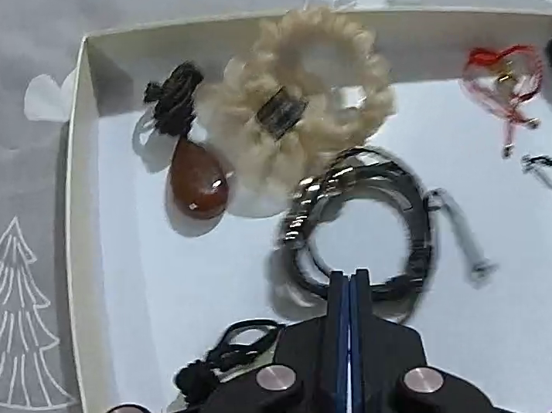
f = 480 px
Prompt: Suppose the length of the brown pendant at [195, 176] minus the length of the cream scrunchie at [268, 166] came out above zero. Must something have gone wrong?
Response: yes

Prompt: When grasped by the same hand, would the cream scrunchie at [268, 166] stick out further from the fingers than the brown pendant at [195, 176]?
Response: yes

